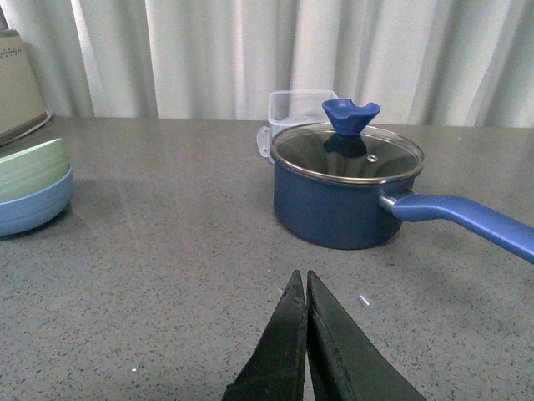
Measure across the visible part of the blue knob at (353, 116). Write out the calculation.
Physical span ≈ 4.7 cm
Endpoints: (328, 116), (374, 116)
Span in pixels = 374 - 328 = 46 px
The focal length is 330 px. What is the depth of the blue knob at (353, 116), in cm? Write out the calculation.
Depth = focal length * physical span / span in pixels = 330 * 4.7 / 46 = 33.7 cm
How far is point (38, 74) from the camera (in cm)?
73.0
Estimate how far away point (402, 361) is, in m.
0.250
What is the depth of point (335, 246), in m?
0.361
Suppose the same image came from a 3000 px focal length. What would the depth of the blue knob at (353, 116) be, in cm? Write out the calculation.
Depth = focal length * physical span / span in pixels = 3000 * 4.7 / 46 = 306.5 cm
